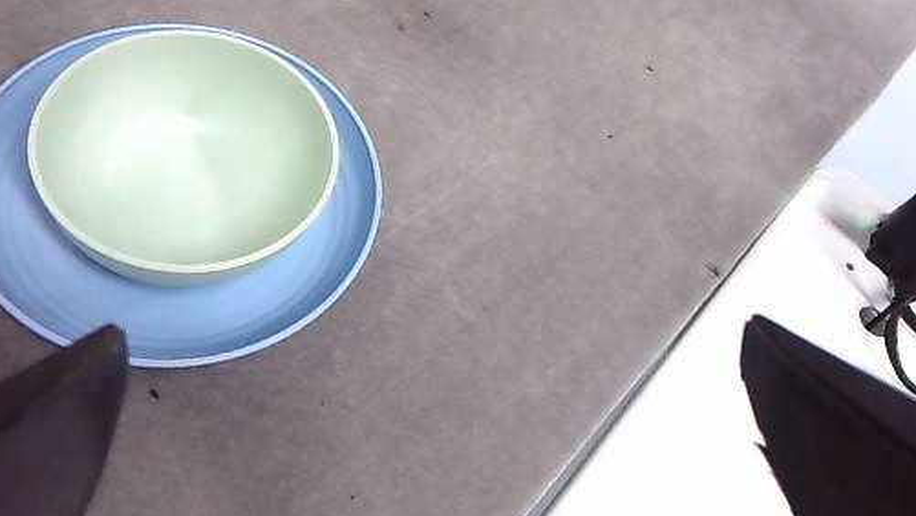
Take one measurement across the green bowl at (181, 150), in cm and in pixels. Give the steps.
Real size ≈ 13.9 cm
Opposite edges: (54, 217), (311, 88)
Apparent size = √((311 - 54)² + (217 - 88)²) = 288 px
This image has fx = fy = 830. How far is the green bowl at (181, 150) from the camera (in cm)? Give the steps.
Depth = focal length × real size / apparent size = 830 × 13.9 / 288 = 40.1 cm
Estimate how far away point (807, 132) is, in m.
0.60
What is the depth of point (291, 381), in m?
0.39
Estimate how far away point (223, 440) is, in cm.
37.0
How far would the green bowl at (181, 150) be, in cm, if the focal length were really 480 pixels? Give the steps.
Depth = focal length × real size / apparent size = 480 × 13.9 / 288 = 23.2 cm
